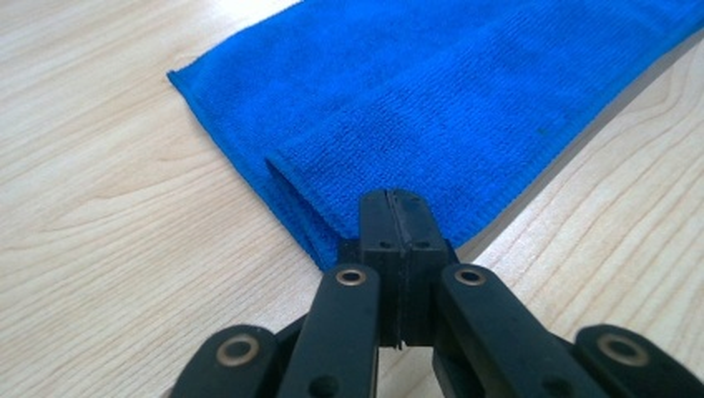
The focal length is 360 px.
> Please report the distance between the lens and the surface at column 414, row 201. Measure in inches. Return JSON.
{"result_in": 4.2}
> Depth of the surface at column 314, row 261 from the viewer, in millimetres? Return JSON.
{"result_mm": 124}
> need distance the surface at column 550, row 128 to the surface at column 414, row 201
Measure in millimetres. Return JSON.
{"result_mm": 82}
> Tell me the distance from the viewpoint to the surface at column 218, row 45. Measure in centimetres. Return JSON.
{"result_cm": 20.1}
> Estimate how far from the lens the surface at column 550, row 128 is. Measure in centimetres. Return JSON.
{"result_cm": 14.7}
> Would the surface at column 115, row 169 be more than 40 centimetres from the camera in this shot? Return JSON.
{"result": false}
